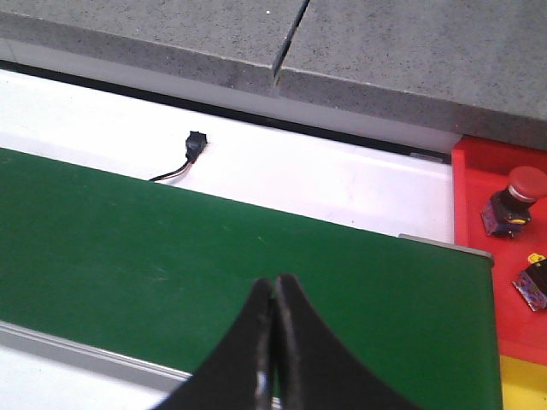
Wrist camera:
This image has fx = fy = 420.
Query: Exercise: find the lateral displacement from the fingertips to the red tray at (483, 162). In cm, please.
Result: That's 23.9 centimetres right.
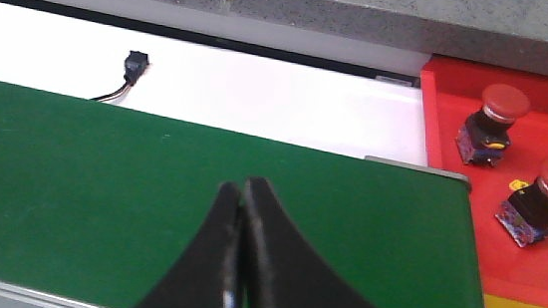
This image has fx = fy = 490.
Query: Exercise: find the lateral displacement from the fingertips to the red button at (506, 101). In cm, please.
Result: That's 21.9 centimetres right.
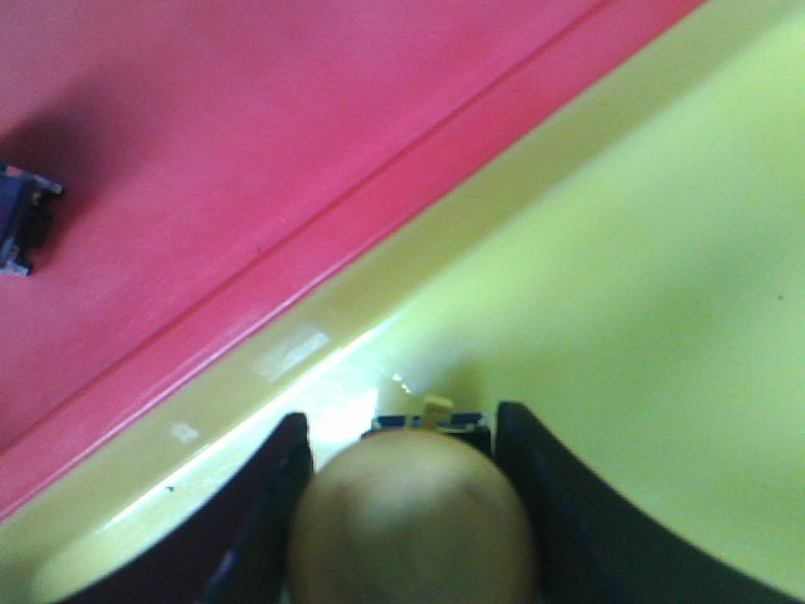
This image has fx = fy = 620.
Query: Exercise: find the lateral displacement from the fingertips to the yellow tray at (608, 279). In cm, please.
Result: That's 5.4 centimetres right.
